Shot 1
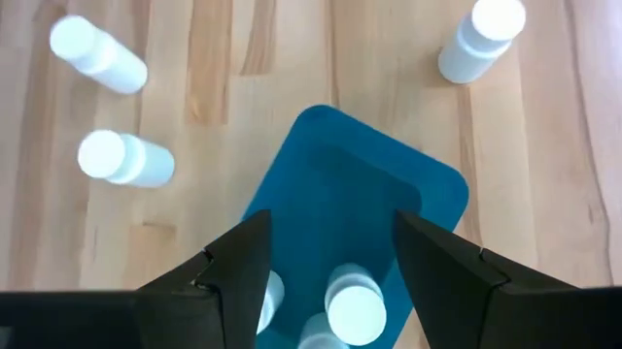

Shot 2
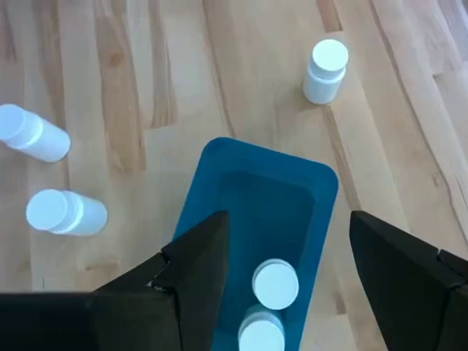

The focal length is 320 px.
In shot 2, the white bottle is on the left.
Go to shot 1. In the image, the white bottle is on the left.
